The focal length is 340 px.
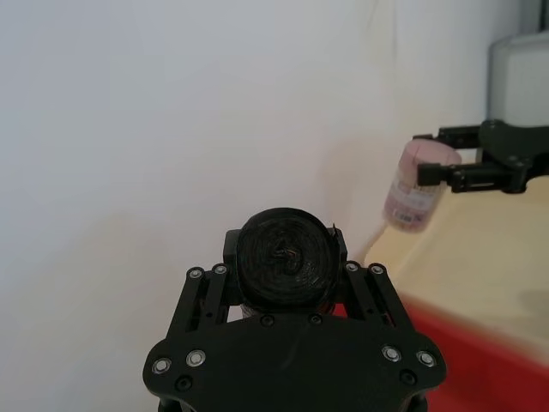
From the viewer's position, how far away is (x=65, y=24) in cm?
20.2

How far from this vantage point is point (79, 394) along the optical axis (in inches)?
9.21

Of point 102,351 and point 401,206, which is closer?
point 102,351

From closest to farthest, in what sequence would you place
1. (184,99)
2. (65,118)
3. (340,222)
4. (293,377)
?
(293,377)
(65,118)
(184,99)
(340,222)

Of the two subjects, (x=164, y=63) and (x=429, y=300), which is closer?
(x=164, y=63)

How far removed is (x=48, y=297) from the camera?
0.214m

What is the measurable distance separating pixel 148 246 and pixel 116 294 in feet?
0.135

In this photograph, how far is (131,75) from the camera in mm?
233

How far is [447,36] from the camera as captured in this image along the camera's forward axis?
0.611 m

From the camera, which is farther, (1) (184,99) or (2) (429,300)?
(2) (429,300)

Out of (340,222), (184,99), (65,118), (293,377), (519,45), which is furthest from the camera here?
(519,45)

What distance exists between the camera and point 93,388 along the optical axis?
24.1 centimetres

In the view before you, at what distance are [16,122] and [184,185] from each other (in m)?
0.117

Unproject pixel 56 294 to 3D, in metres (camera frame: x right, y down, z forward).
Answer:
(-0.142, 0.057, 0.217)

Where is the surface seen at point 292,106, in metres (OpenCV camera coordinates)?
(0.021, -0.108, 0.360)

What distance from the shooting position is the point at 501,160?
0.249 m

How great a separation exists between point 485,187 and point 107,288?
0.291 m

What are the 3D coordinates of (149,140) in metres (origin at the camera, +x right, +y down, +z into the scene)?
(-0.093, -0.050, 0.251)

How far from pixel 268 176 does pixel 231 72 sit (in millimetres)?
107

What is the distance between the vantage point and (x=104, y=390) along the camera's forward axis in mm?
247

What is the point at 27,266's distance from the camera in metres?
0.204

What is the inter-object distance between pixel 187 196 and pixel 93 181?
75mm

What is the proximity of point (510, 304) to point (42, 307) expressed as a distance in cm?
52.4
